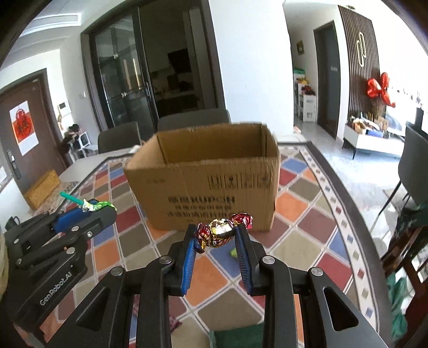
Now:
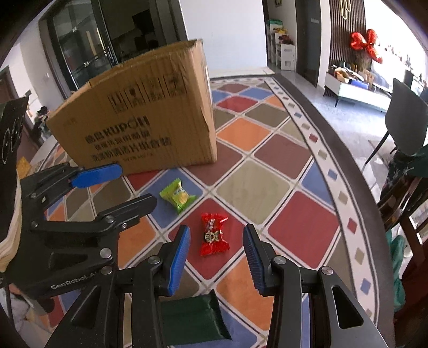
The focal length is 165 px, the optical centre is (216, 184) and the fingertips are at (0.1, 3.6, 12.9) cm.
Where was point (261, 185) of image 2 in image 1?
[302, 249]
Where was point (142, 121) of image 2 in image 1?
[230, 199]
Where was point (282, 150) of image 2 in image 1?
[316, 221]
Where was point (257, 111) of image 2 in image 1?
[297, 186]
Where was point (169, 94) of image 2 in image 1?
[257, 186]
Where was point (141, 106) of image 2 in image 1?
[234, 189]
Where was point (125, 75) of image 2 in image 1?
[228, 166]
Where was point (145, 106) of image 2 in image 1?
[236, 190]
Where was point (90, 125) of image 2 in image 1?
[179, 190]
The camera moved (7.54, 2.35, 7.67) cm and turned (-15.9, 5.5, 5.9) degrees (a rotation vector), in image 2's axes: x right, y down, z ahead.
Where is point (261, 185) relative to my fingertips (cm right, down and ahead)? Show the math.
Same point in image 1: (302, 249)
Lens distortion: too large to triangulate
Estimated depth ≈ 19.2 cm
Right of the camera ≈ 5.4 cm
Down from the camera ≈ 0.1 cm
Offset = (right, down, depth) - fingertips = (5.4, 0.1, 19.2) - (0.1, 3.6, 12.9) = (5.3, -3.5, 6.3) cm
Is that point where the fingertips would close? no
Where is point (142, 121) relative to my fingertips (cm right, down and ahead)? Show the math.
Same point in image 1: (230, 199)
Lens distortion: too large to triangulate
Estimated depth ≈ 15.7 cm
Right of the camera ≈ -8.0 cm
Down from the camera ≈ -6.9 cm
Offset = (right, down, depth) - fingertips = (-8.0, -6.9, 15.7) - (0.1, 3.6, 12.9) = (-8.1, -10.5, 2.8) cm
Is that point where the fingertips would close? no
